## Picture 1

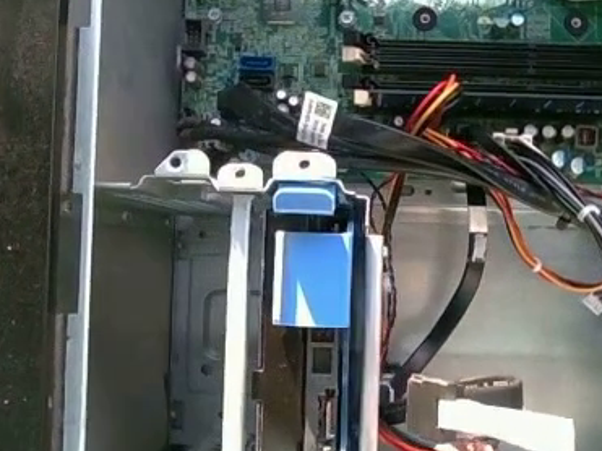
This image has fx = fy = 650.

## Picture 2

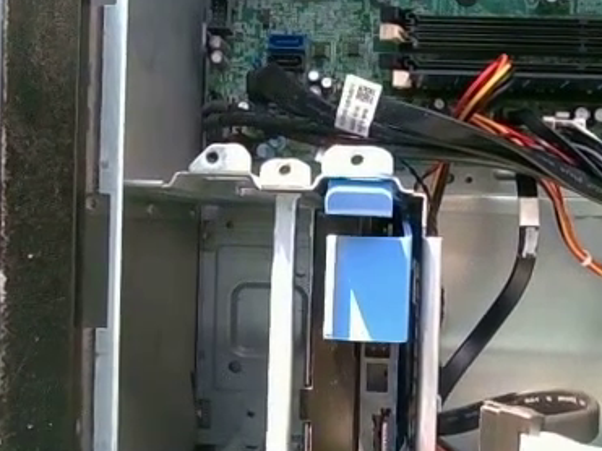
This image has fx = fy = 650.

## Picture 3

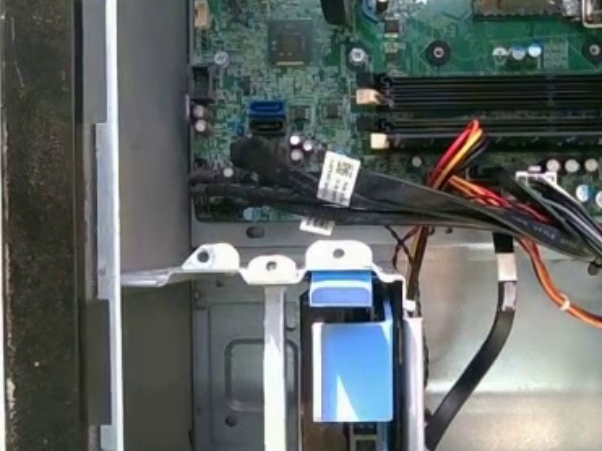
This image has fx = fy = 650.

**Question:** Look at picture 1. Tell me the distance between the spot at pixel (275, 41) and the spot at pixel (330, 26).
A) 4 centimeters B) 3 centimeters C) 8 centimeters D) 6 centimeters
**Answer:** B) 3 centimeters

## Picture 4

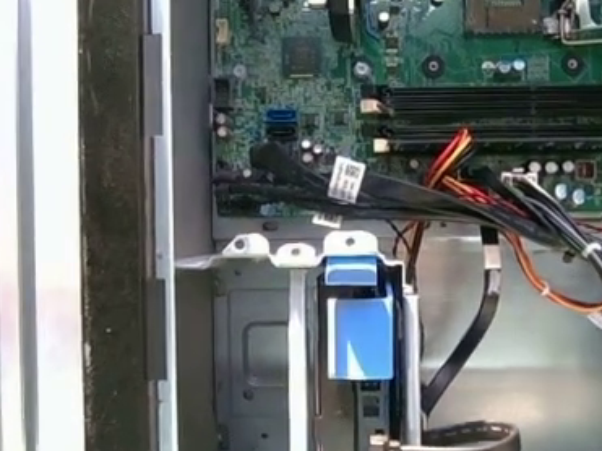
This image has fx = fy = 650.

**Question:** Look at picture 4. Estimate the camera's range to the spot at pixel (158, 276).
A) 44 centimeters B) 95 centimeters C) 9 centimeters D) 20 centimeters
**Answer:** D) 20 centimeters

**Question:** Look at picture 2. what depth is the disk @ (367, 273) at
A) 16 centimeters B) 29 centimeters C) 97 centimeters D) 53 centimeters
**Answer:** A) 16 centimeters

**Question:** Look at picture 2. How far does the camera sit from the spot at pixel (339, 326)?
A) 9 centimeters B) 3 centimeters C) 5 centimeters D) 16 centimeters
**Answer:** D) 16 centimeters

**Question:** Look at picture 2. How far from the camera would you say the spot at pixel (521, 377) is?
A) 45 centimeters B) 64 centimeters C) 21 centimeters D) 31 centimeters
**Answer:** D) 31 centimeters

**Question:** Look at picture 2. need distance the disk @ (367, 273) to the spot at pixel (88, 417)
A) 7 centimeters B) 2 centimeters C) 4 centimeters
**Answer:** A) 7 centimeters

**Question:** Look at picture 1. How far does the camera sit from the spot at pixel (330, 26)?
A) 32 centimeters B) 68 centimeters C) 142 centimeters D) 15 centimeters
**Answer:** A) 32 centimeters

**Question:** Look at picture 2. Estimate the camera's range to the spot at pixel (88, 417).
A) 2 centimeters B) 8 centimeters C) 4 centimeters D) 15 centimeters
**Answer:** D) 15 centimeters

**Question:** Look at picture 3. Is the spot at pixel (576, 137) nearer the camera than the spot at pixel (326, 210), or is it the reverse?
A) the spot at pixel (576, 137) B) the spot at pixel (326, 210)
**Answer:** B) the spot at pixel (326, 210)

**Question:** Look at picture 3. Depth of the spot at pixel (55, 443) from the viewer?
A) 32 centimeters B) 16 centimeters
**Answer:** B) 16 centimeters

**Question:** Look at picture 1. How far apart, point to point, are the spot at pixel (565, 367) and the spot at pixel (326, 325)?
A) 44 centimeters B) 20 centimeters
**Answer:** B) 20 centimeters

